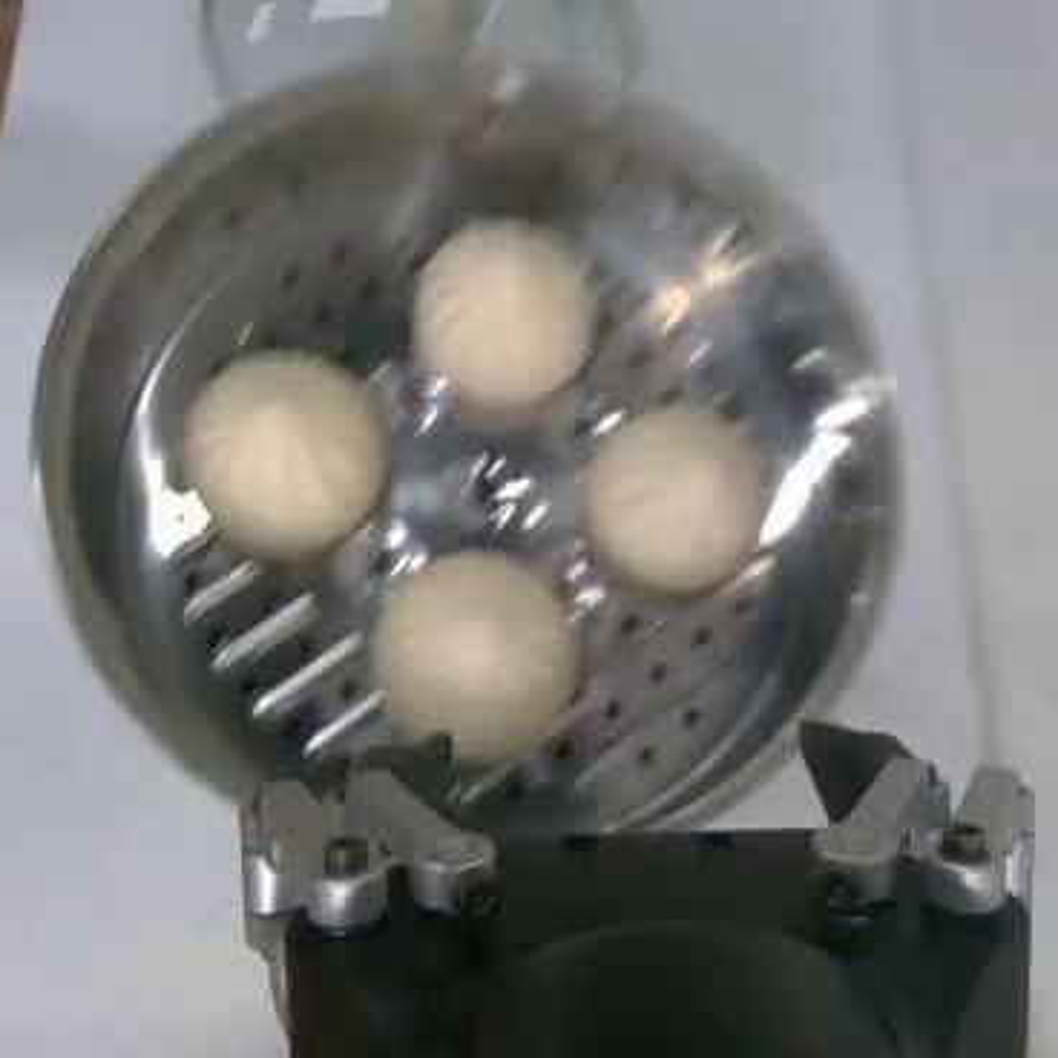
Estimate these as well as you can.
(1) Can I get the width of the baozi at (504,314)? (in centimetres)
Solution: Close to 7.2 centimetres.
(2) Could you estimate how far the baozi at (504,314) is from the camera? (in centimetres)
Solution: Depth: 36.7 centimetres.
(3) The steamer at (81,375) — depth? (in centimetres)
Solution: Roughly 31.9 centimetres.
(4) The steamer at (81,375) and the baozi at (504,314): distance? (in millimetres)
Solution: approx 150 millimetres
